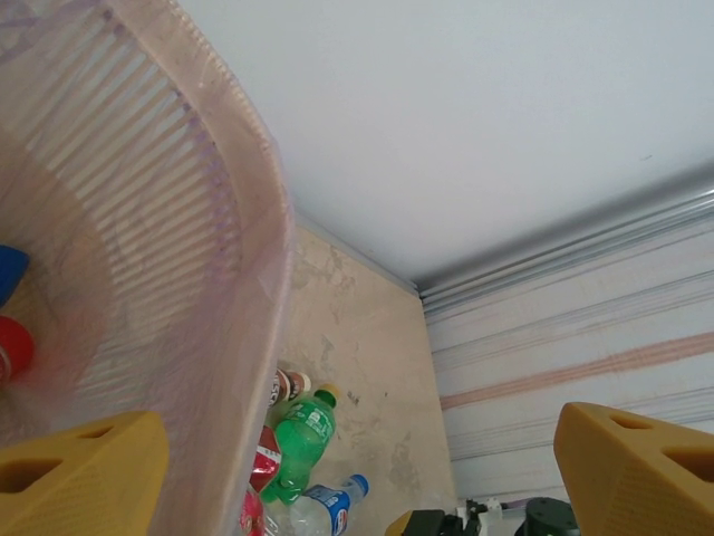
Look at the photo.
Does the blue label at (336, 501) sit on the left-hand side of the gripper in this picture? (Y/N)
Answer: Y
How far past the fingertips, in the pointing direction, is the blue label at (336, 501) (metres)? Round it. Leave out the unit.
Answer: 0.25
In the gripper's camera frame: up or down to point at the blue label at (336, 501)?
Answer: down
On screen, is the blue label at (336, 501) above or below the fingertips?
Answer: below
